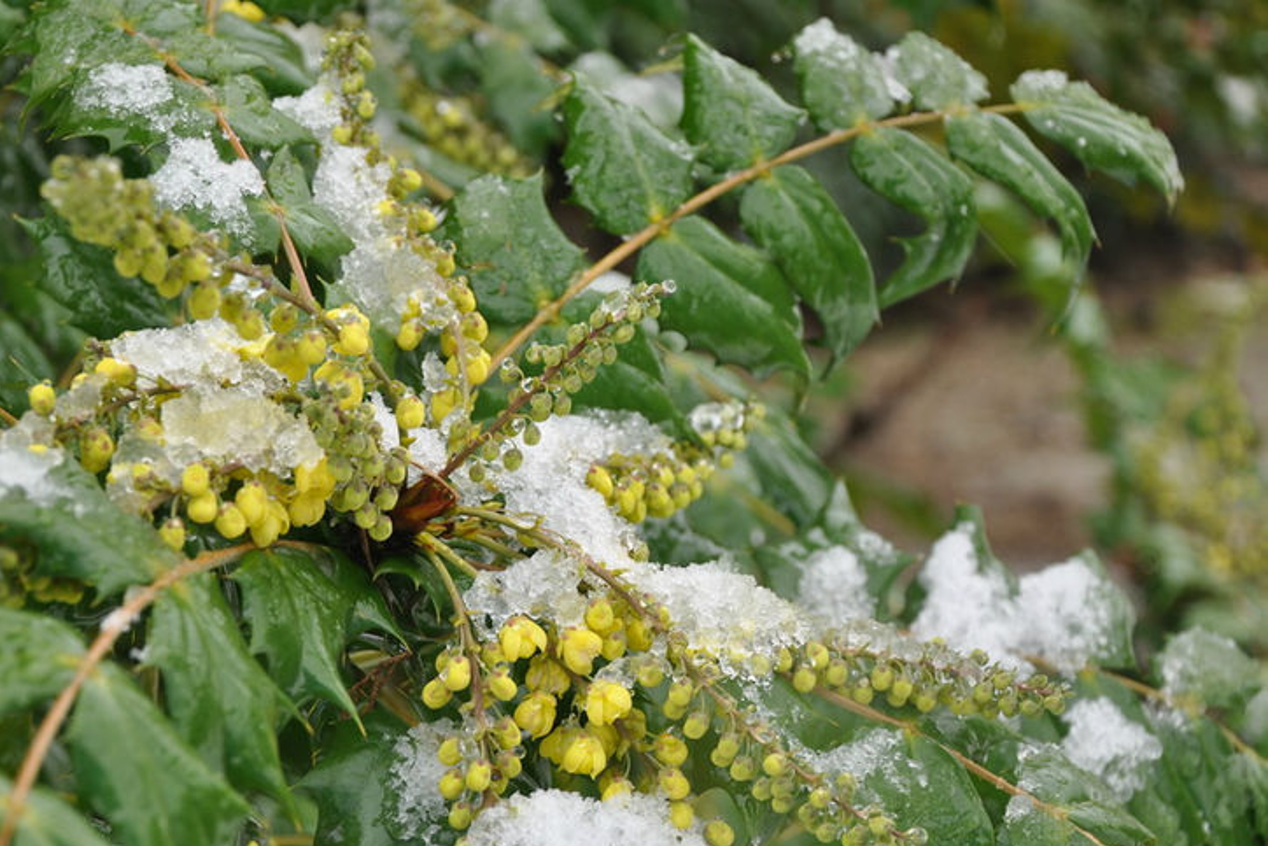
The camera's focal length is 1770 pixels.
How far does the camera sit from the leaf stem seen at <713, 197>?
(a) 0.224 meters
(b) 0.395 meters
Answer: (b)
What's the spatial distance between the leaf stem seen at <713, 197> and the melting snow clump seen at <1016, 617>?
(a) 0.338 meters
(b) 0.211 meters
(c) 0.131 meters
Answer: (c)
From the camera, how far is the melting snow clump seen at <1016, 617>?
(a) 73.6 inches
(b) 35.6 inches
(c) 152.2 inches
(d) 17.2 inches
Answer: (d)
